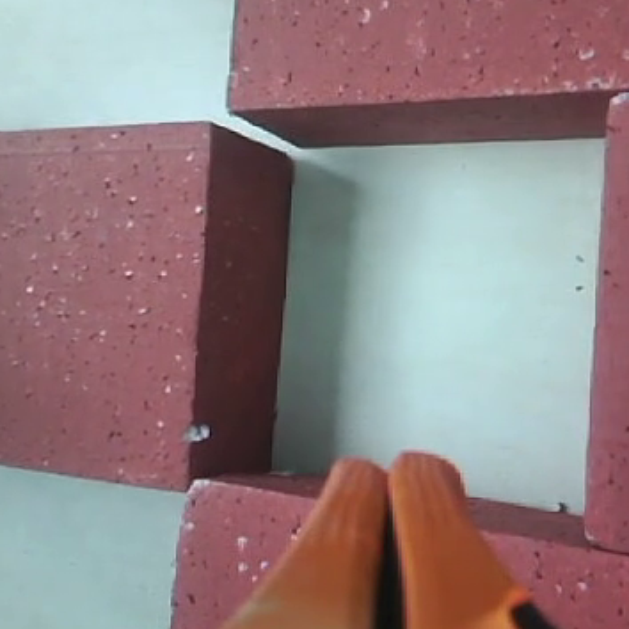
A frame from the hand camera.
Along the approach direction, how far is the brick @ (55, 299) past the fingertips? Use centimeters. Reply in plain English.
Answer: Around 19 cm to go.
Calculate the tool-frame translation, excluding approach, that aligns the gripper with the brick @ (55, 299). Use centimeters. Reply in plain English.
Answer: It's 12 cm to the left and 4 cm down in the gripper's frame.
